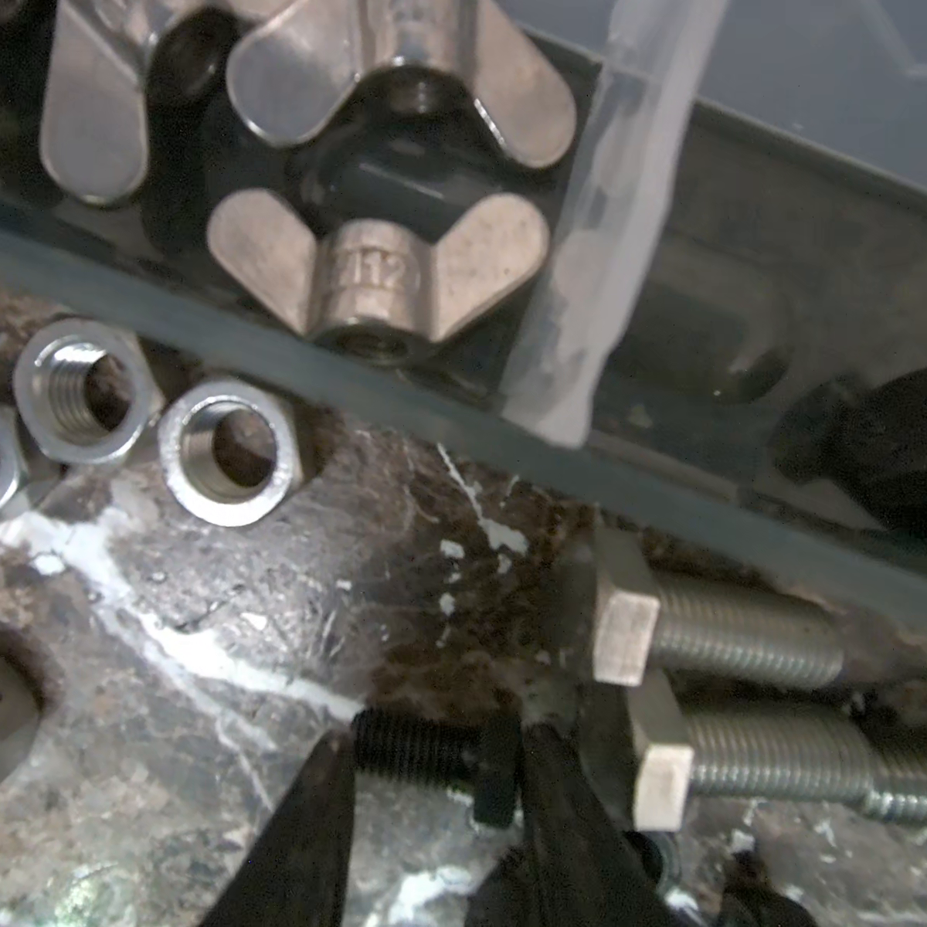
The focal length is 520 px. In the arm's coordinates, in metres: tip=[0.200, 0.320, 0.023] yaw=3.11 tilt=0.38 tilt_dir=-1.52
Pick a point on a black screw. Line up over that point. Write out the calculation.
Black screw: pixel (421, 750)
Going straight down, the gripper lands at: (434, 741)
Offset right in the image ~ -0.003 m
Offset up in the image ~ -0.001 m
Image right, in the arm's axes = (cos(yaw), sin(yaw)) = (cos(3.11), sin(3.11)) = (-1.000, 0.032)
Image up, in the arm's axes = (-sin(yaw), cos(yaw)) = (-0.032, -1.000)
Move = offset right * image right + offset up * image up = -0.003 * (-1.000, 0.032) + (-0.001) * (-0.032, -1.000) = (0.003, 0.001) m
Goal = tip + move = (0.200, 0.320) + (0.003, 0.001) = (0.203, 0.321) m
Distance to move = sqrt(0.003**2 + 0.001**2) = 0.003 m
Lined up before moving (within 0.02 m)? 0.003 < 0.02, so yes
